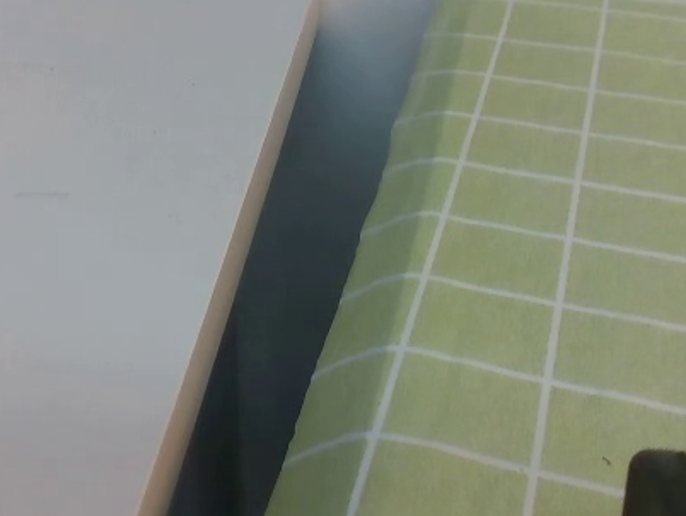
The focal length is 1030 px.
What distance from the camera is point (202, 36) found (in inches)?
19.49

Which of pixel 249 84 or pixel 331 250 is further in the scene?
pixel 331 250

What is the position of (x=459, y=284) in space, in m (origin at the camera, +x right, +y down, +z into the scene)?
(0.040, 0.009, 0.356)

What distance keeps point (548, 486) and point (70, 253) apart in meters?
0.18

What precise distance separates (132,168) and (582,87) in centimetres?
20.0

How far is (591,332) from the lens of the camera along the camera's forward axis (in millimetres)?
340

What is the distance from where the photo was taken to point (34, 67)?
46.7 centimetres

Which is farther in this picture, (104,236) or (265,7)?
(265,7)

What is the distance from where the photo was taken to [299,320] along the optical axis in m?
0.70

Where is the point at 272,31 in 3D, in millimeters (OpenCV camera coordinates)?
(-35, -110, 502)

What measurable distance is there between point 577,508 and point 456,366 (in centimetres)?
5.9

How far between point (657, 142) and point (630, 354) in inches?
5.08

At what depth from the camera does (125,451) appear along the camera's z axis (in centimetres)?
30.1

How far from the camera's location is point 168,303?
0.35 meters

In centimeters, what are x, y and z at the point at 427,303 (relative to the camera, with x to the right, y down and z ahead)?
(2.8, 1.5, 34.7)

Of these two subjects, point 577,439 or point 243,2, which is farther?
point 243,2

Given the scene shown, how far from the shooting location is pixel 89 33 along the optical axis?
1.619 ft

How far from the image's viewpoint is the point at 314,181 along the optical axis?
0.63 m

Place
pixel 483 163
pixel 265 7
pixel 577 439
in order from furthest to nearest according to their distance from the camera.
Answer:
pixel 265 7, pixel 483 163, pixel 577 439

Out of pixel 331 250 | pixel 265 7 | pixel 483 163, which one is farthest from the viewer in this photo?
pixel 331 250

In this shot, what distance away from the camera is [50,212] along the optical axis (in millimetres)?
386

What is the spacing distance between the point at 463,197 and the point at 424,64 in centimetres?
10.8

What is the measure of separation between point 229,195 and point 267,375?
358 millimetres
